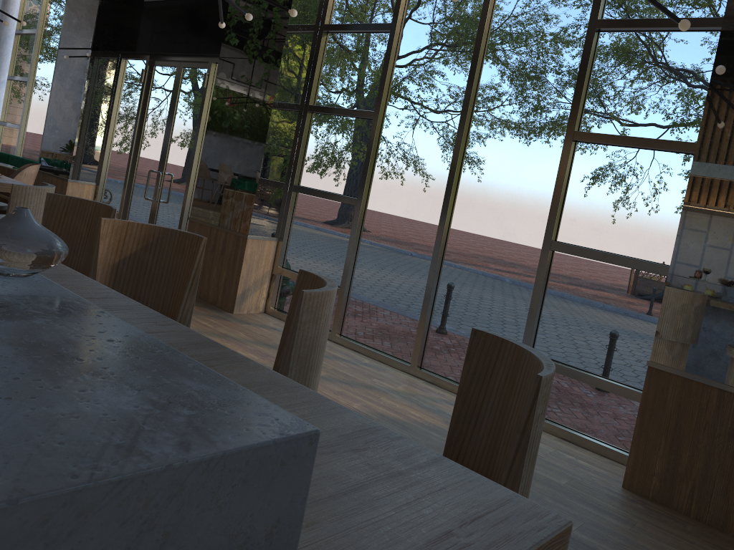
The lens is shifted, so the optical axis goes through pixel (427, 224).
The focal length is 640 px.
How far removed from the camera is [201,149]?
753 centimetres

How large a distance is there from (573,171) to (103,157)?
698 cm

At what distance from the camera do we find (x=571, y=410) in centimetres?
450

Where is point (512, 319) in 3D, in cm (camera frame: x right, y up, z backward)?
(64, -73, -484)

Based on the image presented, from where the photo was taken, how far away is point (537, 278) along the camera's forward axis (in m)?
4.68

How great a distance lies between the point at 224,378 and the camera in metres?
0.79

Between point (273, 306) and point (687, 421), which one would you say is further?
point (273, 306)

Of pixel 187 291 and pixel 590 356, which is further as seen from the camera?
pixel 590 356

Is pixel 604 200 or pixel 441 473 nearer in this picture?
pixel 441 473

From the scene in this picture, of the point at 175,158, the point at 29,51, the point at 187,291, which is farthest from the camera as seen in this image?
the point at 29,51

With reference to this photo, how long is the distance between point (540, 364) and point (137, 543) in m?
1.22

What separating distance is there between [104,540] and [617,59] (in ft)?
14.9

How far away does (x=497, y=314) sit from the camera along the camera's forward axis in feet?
16.2

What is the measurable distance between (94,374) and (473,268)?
445 centimetres

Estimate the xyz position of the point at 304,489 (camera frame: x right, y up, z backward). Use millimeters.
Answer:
(-132, -284, -681)

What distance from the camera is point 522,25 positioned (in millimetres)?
5020

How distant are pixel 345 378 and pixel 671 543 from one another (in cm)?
251

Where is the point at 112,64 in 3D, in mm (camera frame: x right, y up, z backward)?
(-4336, 2200, -8738)

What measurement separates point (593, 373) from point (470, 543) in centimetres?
384

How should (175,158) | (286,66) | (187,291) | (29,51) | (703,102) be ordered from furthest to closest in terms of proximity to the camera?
(29,51)
(175,158)
(286,66)
(703,102)
(187,291)

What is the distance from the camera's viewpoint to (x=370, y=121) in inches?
233

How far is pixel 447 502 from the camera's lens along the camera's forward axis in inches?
35.5

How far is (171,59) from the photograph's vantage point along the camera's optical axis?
7989 mm
